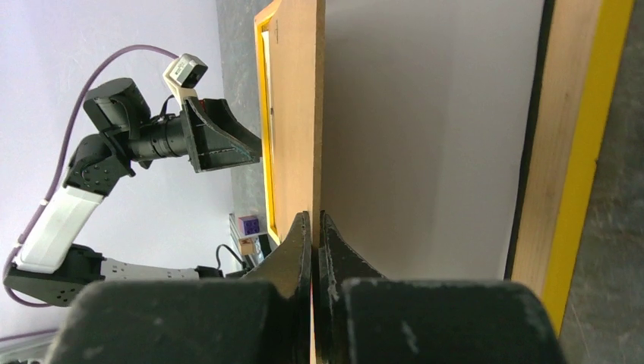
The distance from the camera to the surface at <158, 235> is 39.0 inches.
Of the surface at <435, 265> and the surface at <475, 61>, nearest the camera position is the surface at <475, 61>.
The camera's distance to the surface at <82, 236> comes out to 35.5 inches.
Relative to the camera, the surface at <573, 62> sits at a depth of 5.2 inches.
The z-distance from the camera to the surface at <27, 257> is 19.8 inches.
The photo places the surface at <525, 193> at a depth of 6.3 inches.
